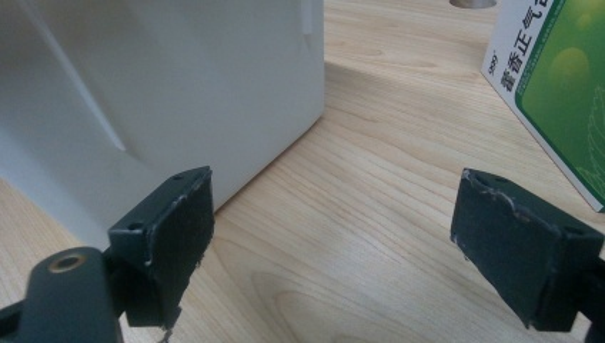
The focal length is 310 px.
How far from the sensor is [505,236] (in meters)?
0.073

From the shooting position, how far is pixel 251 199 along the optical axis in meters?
0.175

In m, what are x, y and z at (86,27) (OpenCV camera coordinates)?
(-0.061, -0.041, 0.087)

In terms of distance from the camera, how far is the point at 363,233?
15.3cm

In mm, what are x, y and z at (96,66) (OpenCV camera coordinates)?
(-64, -32, 95)

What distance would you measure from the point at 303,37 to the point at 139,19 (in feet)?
0.284

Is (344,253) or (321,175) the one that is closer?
(344,253)

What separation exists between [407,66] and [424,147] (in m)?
0.105

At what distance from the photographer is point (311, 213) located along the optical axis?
164 millimetres

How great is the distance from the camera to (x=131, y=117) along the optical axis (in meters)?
0.109

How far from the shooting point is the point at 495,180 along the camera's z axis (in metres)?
0.082

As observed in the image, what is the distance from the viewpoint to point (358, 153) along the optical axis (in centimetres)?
19.3

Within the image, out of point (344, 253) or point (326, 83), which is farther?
point (326, 83)

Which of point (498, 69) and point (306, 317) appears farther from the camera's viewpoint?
point (498, 69)

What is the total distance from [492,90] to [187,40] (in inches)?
8.52

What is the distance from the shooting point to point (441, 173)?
17.5 centimetres

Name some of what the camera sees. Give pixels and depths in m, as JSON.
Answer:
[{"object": "box wall", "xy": [179, 79], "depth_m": 0.117}, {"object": "carton", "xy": [557, 86], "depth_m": 0.166}]

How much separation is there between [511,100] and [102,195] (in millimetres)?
240
